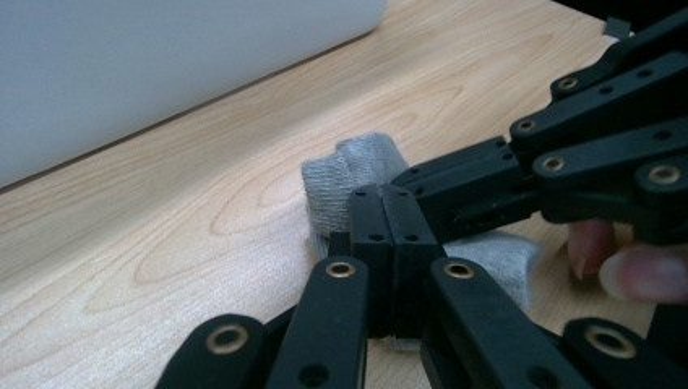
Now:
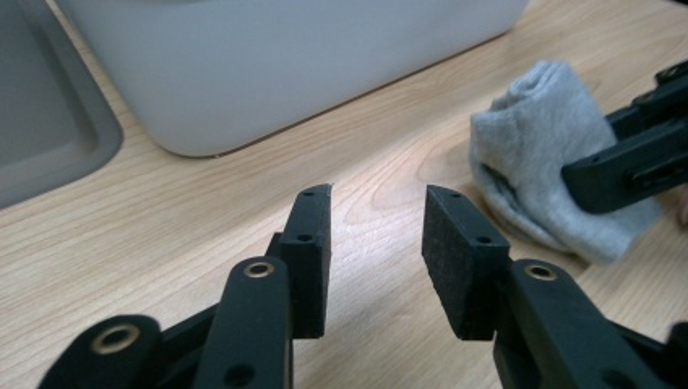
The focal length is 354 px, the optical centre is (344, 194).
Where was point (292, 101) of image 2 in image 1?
[32, 140]
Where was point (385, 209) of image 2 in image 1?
[150, 284]
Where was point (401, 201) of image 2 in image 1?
[178, 269]
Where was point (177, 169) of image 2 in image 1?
out of view
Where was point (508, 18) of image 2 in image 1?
[365, 17]
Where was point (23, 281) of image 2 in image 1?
out of view
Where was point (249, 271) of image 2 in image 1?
on the gripper
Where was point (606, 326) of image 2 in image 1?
on the gripper
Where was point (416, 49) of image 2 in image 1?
[234, 59]
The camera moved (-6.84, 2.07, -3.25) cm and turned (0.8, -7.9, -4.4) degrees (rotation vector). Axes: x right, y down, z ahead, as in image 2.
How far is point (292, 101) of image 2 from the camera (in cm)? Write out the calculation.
In image 1: (32, 140)
Lens distortion: small
Corrected for the turn = (32, 140) rotated by (-0.8, 7.9, 4.4) degrees = (114, 131)
Parallax in x = 114 − 292 = -178 px
Pixels from centre = 114 − 344 = -230 px
Depth = (focal length × move right − pixels from centre × move ahead) ÷ parallax = (354 × (-6.84) − (-230) × (-3.25)) ÷ (-178) = (-2421.36 − 747.5) ÷ (-178) = -3168.86 ÷ (-178) = 17.8 cm
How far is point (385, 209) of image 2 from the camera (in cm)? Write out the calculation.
In image 1: (150, 284)
Lens distortion: small
Corrected for the turn = (150, 284) rotated by (-0.8, 7.9, 4.4) degrees = (203, 271)
Parallax in x = 203 − 385 = -182 px
Pixels from centre = 203 − 344 = -141 px
Depth = (focal length × move right − pixels from centre × move ahead) ÷ parallax = (354 × (-6.84) − (-141) × (-3.25)) ÷ (-182) = (-2421.36 − 458.25) ÷ (-182) = -2879.61 ÷ (-182) = 15.8 cm
